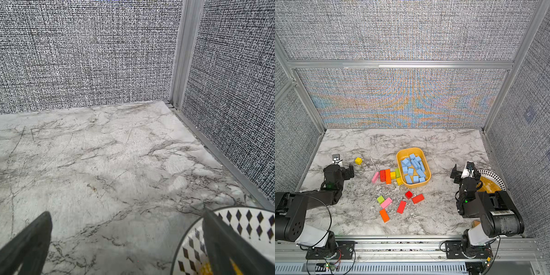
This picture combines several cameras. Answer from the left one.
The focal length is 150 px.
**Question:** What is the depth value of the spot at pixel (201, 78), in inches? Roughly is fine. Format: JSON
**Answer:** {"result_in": 17}

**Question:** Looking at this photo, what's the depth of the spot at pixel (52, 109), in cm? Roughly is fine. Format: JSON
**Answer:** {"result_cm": 44}

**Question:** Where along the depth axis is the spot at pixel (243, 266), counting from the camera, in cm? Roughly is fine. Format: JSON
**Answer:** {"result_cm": 7}

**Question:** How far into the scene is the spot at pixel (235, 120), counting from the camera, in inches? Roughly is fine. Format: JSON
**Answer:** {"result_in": 14}

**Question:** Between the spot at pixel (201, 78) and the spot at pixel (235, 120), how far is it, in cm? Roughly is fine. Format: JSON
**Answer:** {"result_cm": 15}

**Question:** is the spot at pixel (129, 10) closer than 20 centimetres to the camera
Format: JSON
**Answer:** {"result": false}

